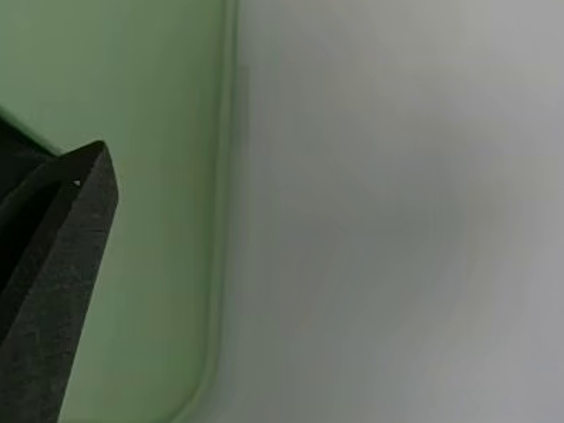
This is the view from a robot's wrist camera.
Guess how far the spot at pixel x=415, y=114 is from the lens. 33.2 cm
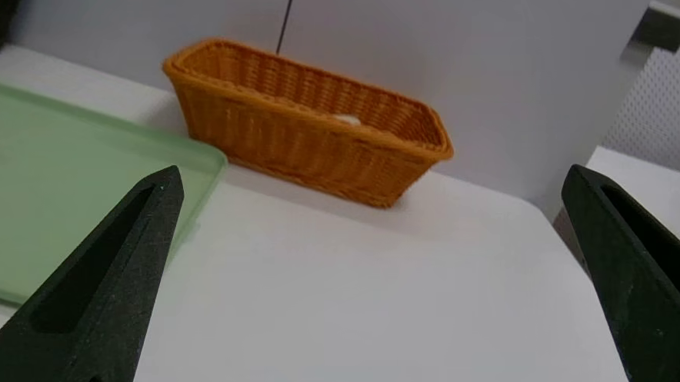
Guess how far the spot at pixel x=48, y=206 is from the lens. 35.2 cm
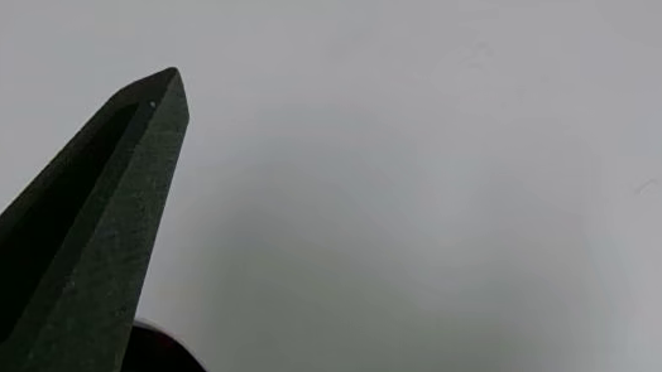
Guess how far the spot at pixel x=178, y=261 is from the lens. 29.0 cm
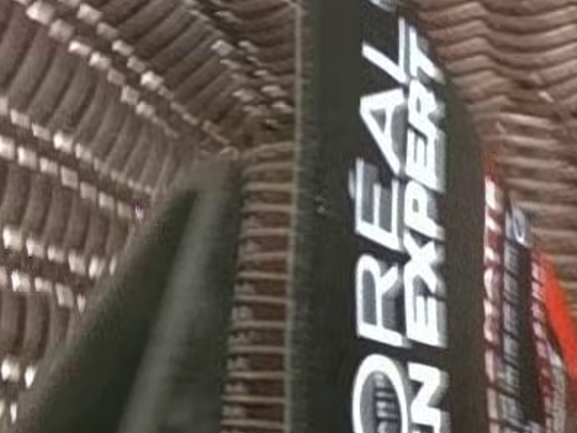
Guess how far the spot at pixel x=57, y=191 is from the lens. 18.8 cm
